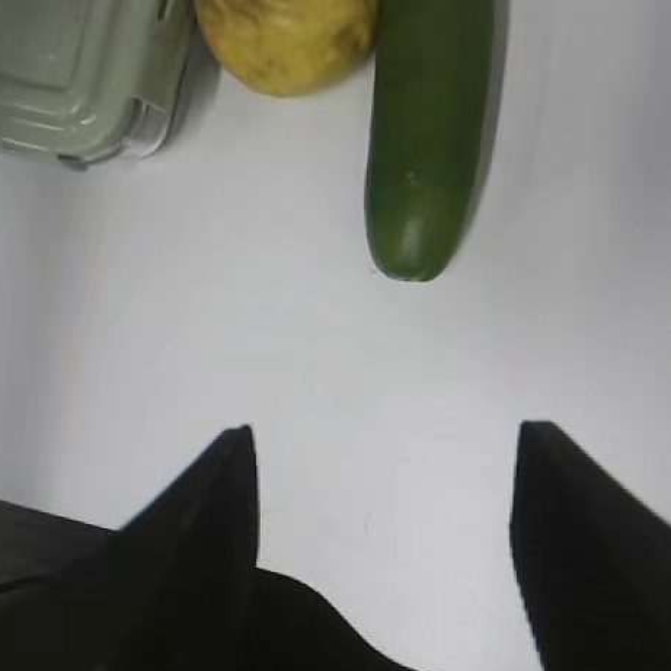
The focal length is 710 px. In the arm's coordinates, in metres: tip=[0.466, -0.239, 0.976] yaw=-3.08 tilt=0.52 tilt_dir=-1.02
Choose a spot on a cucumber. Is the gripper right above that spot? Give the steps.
Cucumber: at (427, 131)
Where the gripper would land: (488, 396)
Gap right in the picture ≈ -0.019 m
Gap up in the picture ≈ 0.102 m
Picture right, in the arm's axes = (cos(yaw), sin(yaw)) = (cos(-3.08), sin(-3.08)) = (-0.998, -0.062)
Picture up, in the arm's axes = (-sin(yaw), cos(yaw)) = (0.062, -0.998)
Move = gap right × picture right + gap up × picture up = -0.019 × (-0.998, -0.062) + 0.102 × (0.062, -0.998) = (0.025, -0.101) m
Target = tip + move = (0.466, -0.239) + (0.025, -0.101) = (0.491, -0.340) m
Length of the move = √(0.025² + (-0.101)²) = 0.104 m
Lined up (within 0.02 m)? 0.104 ≥ 0.02, so no
